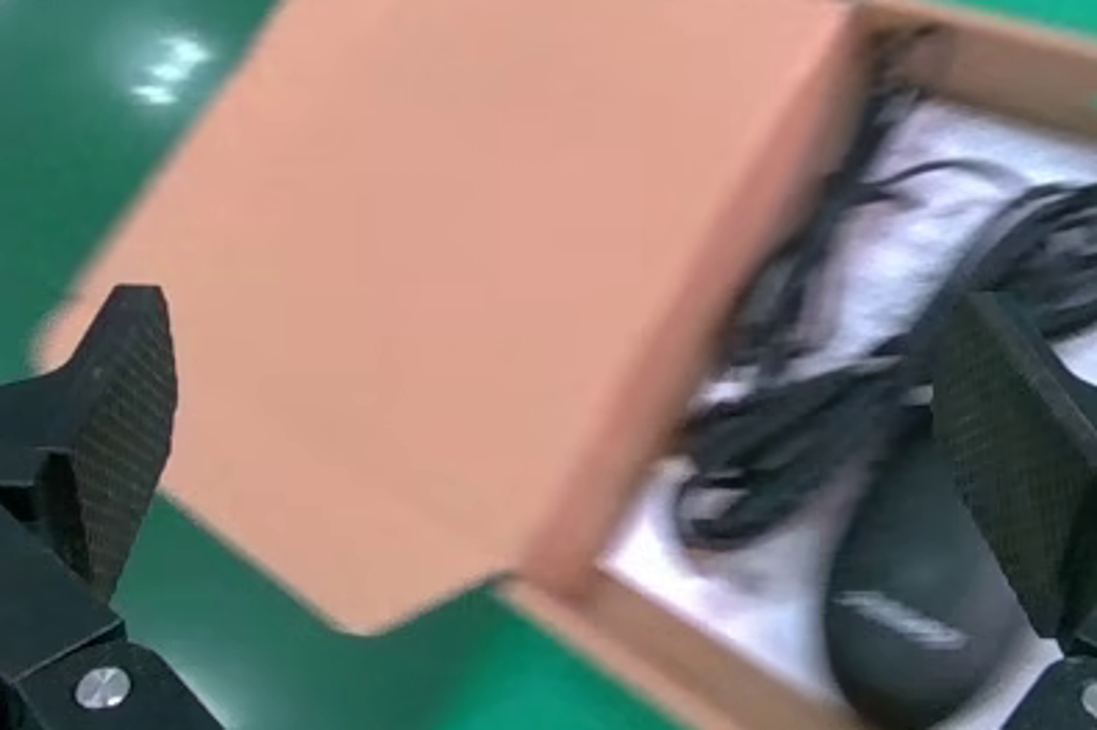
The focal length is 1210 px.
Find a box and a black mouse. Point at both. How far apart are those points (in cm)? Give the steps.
Box: pixel (376, 439), depth ≈ 42.6 cm
Black mouse: pixel (923, 614), depth ≈ 34.2 cm
Gap in the image plane ≈ 16.7 cm
Depth gap = 42.6 − 34.2 = 8.4 cm
Straight-line distance = √(gap in the image plane² + depth gap²) = √(16.7² + 8.4²) = 18.7 cm
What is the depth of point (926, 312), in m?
0.381
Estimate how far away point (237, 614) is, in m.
0.456
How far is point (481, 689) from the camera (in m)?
0.406
